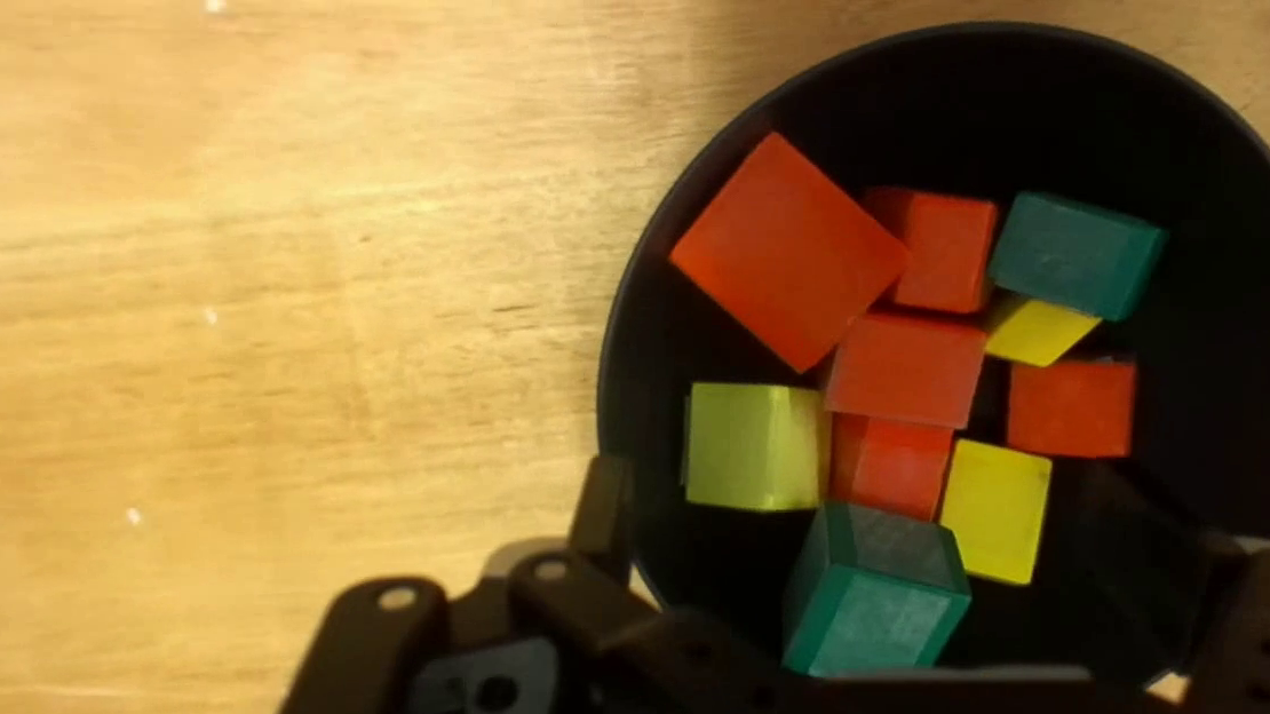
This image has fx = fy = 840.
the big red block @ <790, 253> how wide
Roughly 4.6 centimetres.
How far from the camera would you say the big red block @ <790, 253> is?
Roughly 20.6 centimetres.
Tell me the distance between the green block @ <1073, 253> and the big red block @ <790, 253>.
Roughly 7.0 centimetres.
